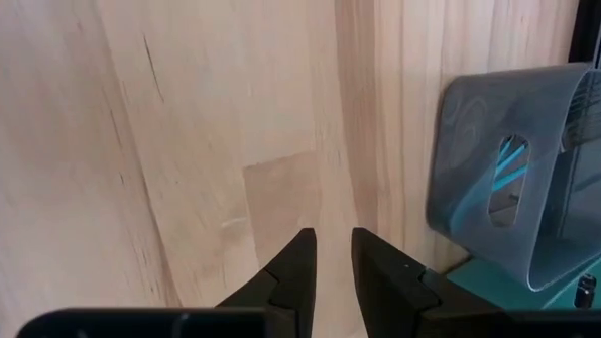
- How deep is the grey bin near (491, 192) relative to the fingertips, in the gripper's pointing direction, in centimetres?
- about 9.5 cm
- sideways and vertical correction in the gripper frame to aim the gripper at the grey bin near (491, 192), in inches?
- 4.2 in right; 0.8 in down
